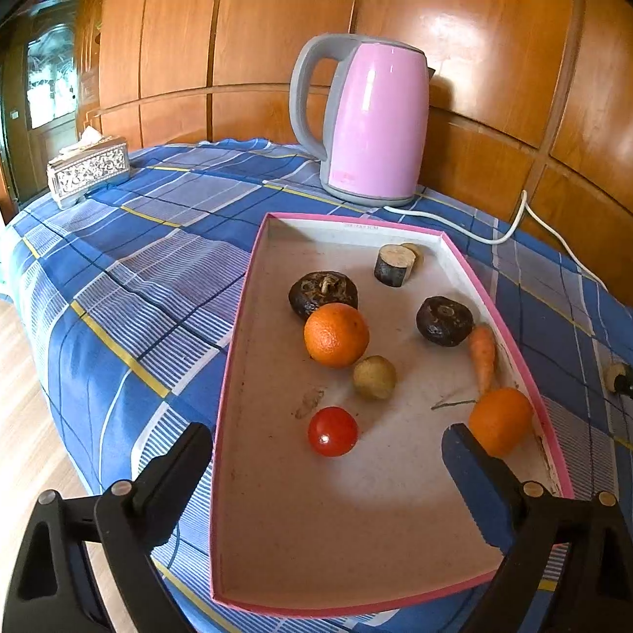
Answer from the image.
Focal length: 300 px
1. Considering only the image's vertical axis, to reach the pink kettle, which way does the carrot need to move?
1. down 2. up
2.
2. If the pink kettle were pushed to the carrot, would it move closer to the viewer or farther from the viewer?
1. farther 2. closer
2.
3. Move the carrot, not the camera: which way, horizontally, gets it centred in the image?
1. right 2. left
2.
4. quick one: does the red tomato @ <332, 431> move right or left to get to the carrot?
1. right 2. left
1.
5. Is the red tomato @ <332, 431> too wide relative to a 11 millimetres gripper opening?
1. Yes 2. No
1.
